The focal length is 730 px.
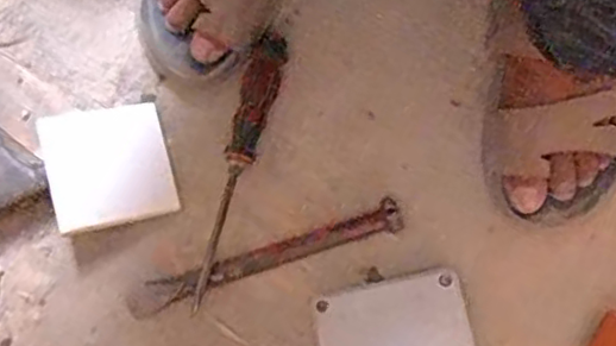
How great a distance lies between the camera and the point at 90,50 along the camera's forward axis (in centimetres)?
57.1

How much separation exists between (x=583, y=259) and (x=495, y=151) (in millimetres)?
105

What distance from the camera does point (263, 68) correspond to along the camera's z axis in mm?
548

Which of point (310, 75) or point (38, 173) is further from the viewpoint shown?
point (310, 75)

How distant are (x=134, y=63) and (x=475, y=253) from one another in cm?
29.8

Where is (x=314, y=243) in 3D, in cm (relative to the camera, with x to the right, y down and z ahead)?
(0.5, 5.1, 54.2)

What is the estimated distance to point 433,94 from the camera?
575mm

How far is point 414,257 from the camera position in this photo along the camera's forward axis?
0.539m

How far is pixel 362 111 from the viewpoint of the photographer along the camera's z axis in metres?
0.574

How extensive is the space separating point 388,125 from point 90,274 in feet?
0.817

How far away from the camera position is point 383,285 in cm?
53.1

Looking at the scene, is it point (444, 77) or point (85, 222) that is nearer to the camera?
point (85, 222)

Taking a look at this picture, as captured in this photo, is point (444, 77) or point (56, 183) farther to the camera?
point (444, 77)

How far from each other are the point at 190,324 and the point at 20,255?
135mm

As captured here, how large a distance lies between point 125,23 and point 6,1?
3.81 inches

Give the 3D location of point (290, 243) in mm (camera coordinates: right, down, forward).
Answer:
(-13, 51, 541)

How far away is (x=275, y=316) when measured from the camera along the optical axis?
1.732ft

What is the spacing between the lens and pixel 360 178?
22.01 inches

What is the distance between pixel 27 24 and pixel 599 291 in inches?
19.11

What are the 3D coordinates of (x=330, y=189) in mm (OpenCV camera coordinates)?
(17, 12, 556)

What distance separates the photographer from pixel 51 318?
527 mm
